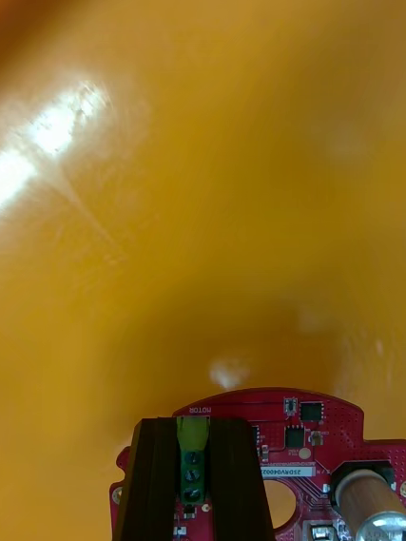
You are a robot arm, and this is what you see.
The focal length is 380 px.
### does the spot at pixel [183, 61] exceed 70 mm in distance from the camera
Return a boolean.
True

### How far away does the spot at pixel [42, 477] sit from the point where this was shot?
Roughly 14.1 cm

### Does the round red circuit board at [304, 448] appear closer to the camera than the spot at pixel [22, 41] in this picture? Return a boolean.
False

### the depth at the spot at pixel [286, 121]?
Roughly 10.2 cm

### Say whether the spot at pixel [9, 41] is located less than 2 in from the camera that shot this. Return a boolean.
False

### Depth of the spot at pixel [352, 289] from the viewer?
Roughly 12.4 cm

